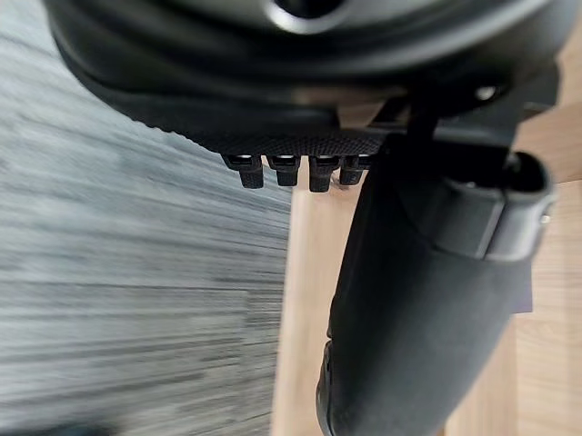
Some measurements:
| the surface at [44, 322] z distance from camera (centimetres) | 46.9 |
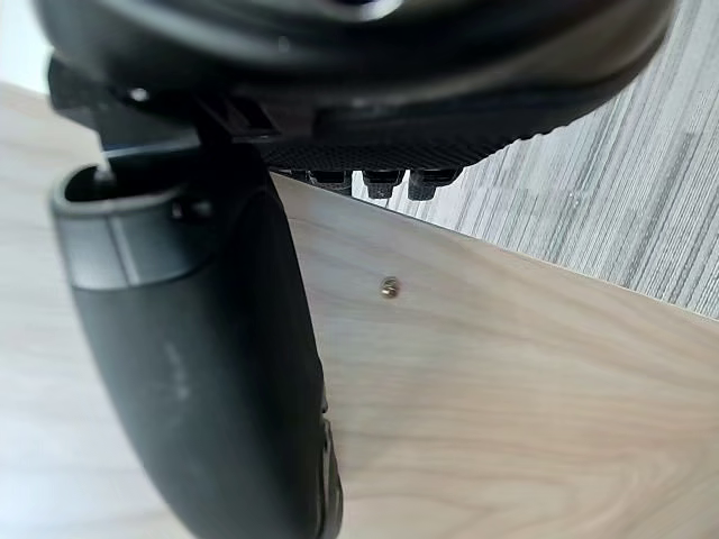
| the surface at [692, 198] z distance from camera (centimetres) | 62.4 |
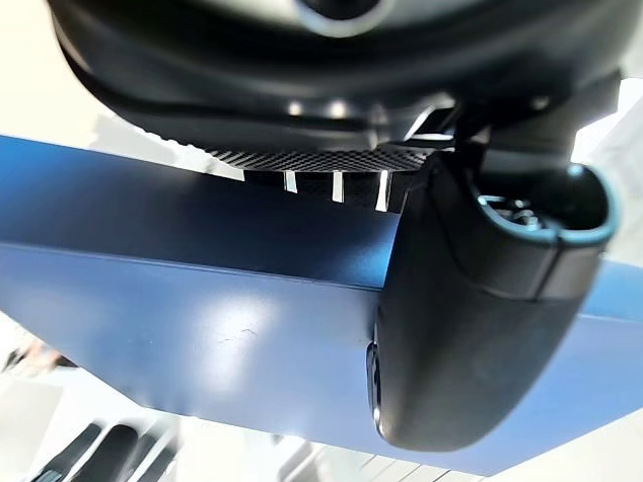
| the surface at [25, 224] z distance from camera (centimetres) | 8.2 |
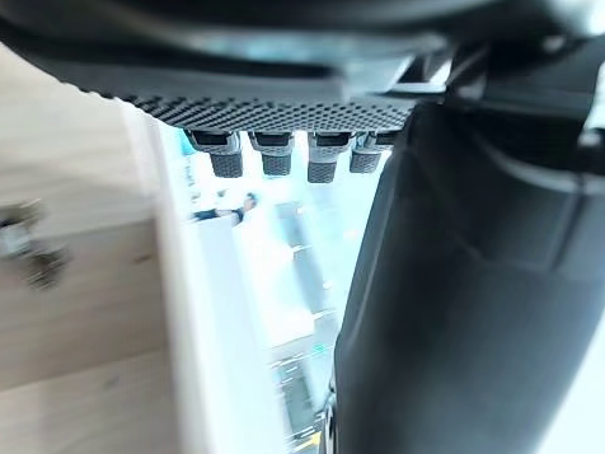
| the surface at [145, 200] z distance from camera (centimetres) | 28.4 |
